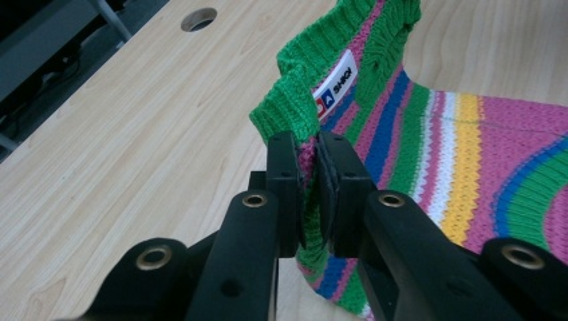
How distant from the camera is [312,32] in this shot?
119mm

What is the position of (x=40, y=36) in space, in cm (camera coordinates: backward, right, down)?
(-139.9, -117.6, -60.0)

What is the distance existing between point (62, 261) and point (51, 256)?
13mm

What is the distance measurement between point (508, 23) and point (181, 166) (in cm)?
29.8

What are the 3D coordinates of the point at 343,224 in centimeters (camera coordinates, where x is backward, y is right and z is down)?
(-8.1, 1.7, 1.8)

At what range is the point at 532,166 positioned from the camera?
17.0 cm

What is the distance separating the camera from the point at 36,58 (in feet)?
4.668

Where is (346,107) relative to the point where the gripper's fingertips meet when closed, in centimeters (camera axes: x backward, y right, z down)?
(-3.7, 2.2, -3.4)

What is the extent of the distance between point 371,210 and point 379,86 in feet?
0.428

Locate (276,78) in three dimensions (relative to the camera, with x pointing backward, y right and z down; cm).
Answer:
(-27.2, -0.6, -7.7)

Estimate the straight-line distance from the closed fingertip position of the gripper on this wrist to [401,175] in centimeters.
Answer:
9.9

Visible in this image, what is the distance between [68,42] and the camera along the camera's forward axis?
4.907 feet

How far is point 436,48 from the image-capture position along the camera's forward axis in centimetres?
24.4

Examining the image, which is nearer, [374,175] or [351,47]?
[351,47]

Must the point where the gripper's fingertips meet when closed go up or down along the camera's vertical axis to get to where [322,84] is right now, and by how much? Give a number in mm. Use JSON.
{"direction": "up", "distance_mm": 37}

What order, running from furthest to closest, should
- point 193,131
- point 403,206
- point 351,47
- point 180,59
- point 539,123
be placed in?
1. point 180,59
2. point 193,131
3. point 539,123
4. point 351,47
5. point 403,206

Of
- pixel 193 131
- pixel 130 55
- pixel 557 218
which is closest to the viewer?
pixel 557 218

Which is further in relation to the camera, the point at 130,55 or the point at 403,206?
the point at 130,55

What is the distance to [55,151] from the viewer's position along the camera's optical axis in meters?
0.293

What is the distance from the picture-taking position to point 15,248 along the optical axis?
0.778 feet

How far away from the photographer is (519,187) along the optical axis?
0.167 m

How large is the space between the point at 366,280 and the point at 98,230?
0.740 feet

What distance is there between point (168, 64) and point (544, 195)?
0.348 m

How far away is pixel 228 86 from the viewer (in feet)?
0.930

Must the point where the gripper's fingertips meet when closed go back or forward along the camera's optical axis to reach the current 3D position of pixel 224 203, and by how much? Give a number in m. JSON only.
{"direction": "forward", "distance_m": 0.101}

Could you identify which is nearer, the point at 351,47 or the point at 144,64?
the point at 351,47

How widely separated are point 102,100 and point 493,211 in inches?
14.56
